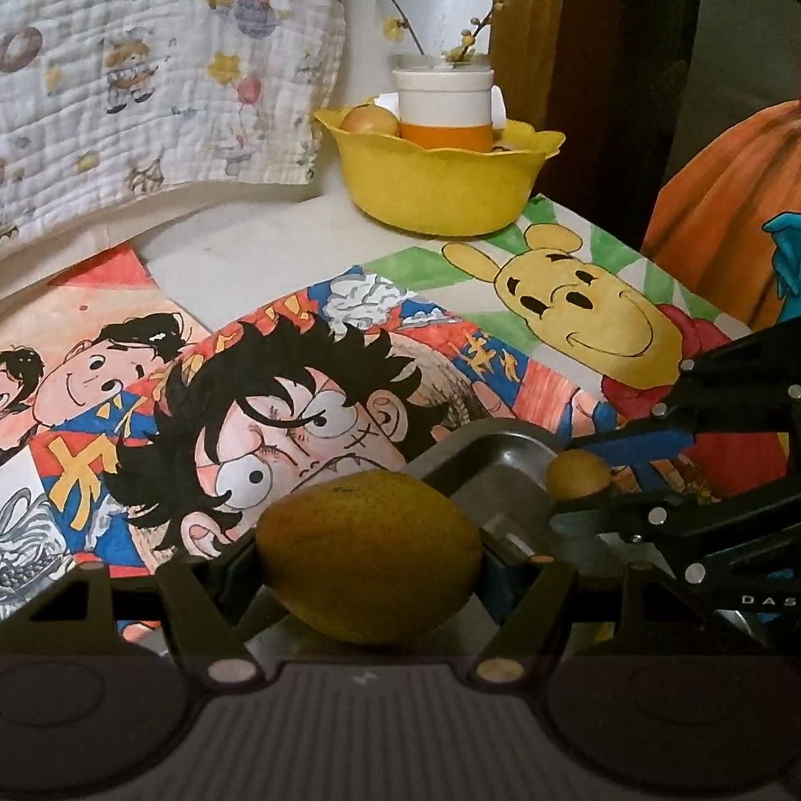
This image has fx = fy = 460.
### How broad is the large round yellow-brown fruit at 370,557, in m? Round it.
0.06

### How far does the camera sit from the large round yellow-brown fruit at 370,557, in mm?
117

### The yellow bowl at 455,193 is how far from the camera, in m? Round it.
0.32

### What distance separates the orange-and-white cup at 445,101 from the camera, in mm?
285

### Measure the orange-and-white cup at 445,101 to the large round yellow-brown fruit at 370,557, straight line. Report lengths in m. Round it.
0.34

